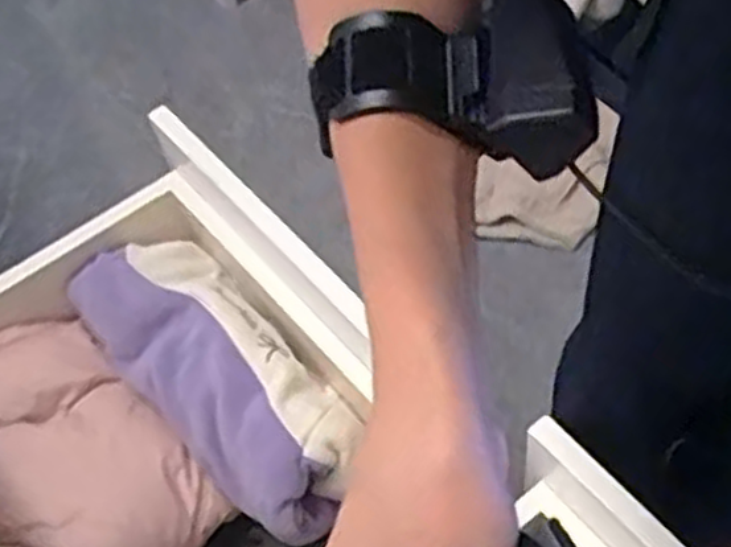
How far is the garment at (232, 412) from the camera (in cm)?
89.8
